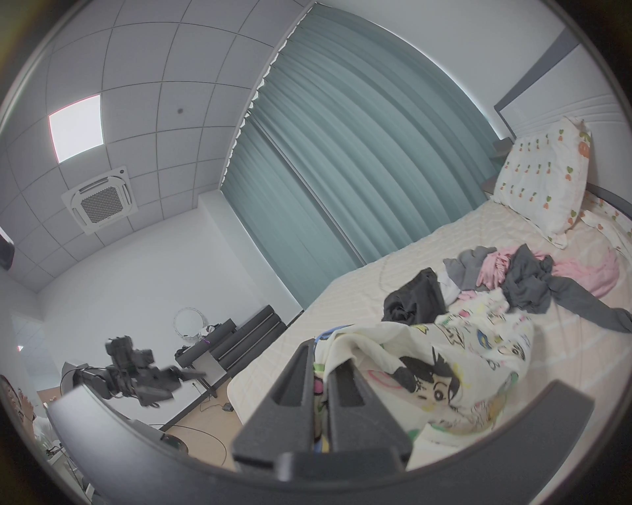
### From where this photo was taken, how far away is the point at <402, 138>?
4 feet.

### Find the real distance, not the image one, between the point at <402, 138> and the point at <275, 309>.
9 feet.

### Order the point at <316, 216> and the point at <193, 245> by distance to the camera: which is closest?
The point at <316, 216>.

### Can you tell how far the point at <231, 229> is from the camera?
9 feet.

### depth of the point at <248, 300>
10 feet.

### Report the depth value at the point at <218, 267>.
9 feet.

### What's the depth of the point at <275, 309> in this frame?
9 feet.

